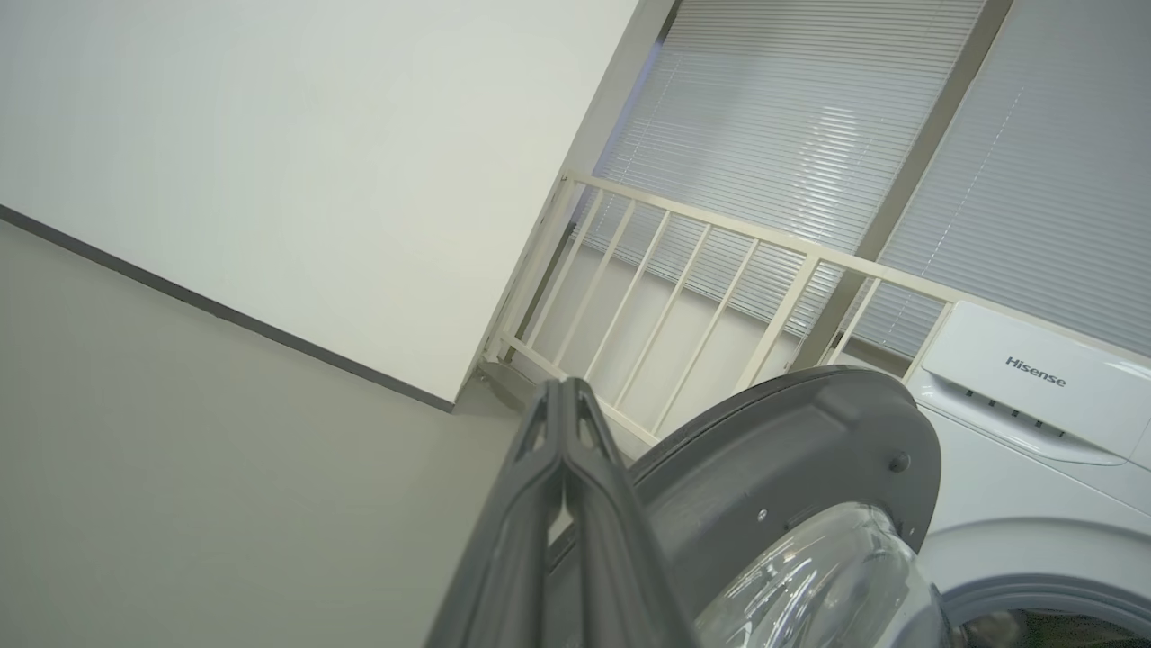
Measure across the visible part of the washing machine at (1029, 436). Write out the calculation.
True size ≈ 28.9 cm
Edge pixels: (1029, 323), (1029, 608)
Apparent size = 608 - 323 = 285 px
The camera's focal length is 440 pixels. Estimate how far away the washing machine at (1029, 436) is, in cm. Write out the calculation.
Depth = focal length * true size / apparent size = 440 * 28.9 / 285 = 44.6 cm
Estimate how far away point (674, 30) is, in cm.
177.7
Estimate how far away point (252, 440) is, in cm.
95.7
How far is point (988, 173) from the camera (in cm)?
118.7
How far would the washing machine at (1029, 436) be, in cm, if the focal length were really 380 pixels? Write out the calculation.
Depth = focal length * true size / apparent size = 380 * 28.9 / 285 = 38.5 cm
